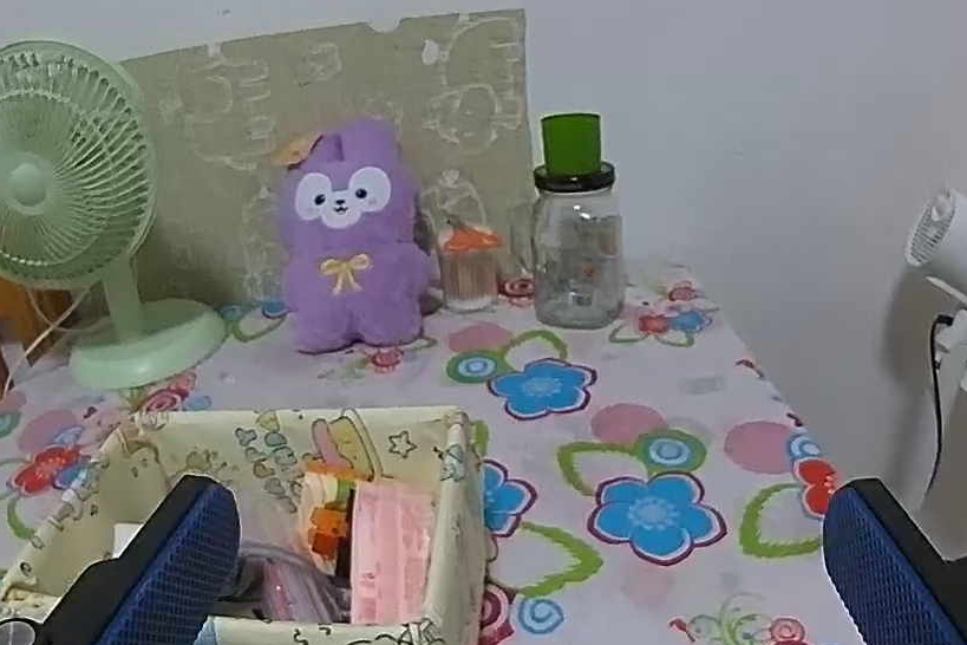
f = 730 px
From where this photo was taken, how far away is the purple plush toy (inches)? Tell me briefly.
Close to 25.5 in.
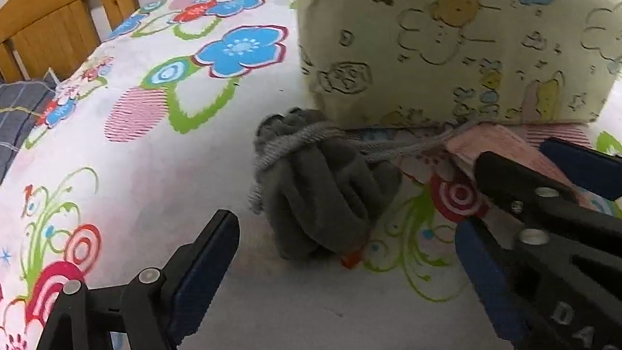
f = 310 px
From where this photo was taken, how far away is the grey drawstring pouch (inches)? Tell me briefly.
Close to 4.1 in.
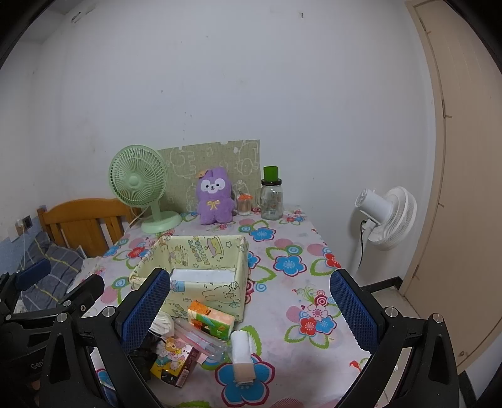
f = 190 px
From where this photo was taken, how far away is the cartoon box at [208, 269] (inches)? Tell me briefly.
Close to 17.3 in.
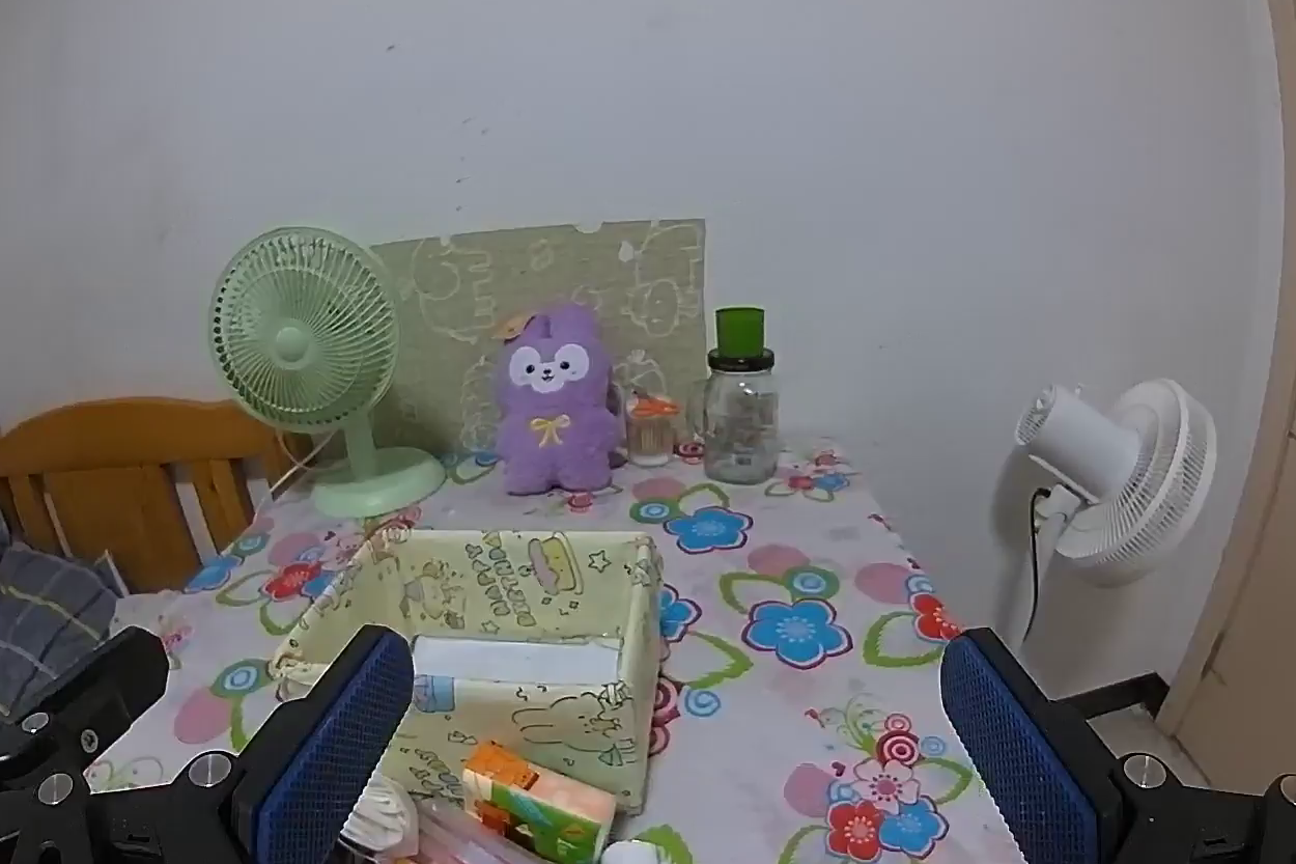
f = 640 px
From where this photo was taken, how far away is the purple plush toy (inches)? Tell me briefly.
Close to 27.4 in.
